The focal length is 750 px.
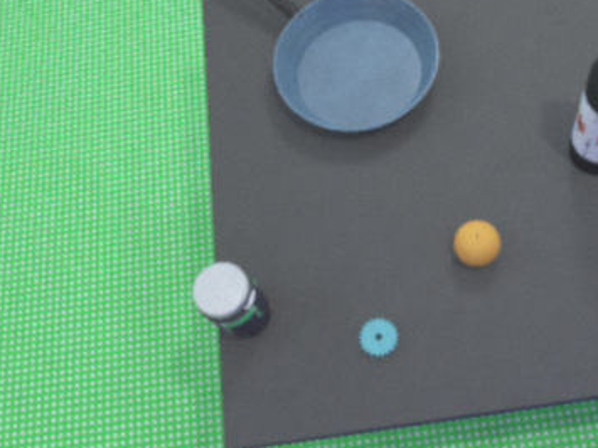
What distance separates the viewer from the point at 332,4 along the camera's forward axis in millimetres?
1136

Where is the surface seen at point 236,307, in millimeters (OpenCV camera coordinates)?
(-73, 99, 898)

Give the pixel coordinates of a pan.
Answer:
(347,53)

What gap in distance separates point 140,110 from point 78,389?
2.407 ft

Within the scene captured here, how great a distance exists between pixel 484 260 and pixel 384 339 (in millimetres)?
164

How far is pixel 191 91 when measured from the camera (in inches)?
79.82

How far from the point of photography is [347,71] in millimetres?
1121

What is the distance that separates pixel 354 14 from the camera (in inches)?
45.10

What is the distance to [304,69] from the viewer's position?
3.732 feet

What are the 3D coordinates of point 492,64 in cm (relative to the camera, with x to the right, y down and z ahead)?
(28.5, -23.5, 108.1)

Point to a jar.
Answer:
[231,300]

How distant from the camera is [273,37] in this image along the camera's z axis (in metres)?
1.175

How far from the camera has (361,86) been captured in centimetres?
110.7

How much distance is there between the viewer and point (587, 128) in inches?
35.44

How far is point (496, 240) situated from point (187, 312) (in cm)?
101.8

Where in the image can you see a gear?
[381,344]
